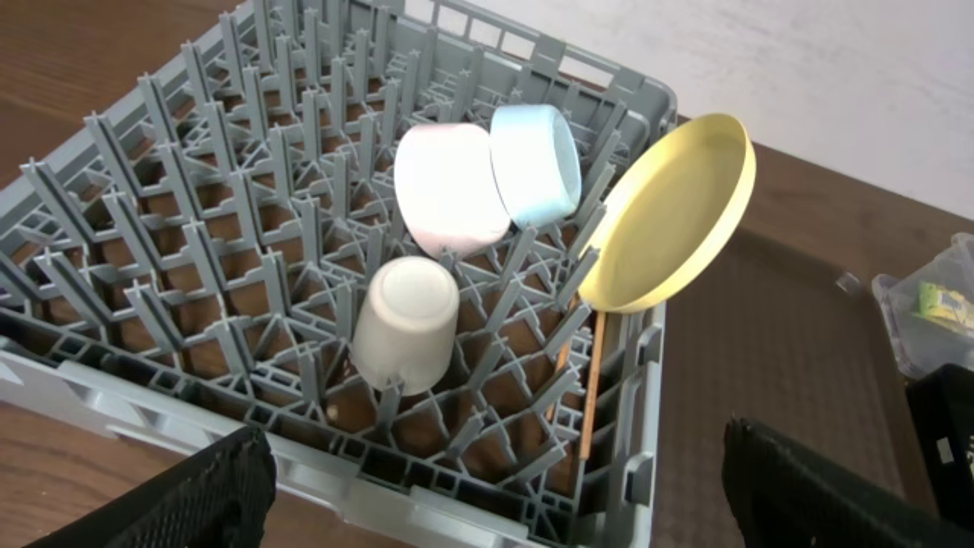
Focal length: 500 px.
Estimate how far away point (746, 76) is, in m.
0.64
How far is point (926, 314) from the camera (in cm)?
55.6
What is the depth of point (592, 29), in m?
0.64
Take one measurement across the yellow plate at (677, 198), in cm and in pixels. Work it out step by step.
True size: about 17.2 cm
Edges: (597, 308), (740, 124)
Apparent size = sqrt((740 - 597)^2 + (308 - 124)^2) = 233 px
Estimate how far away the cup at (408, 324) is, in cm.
31.6
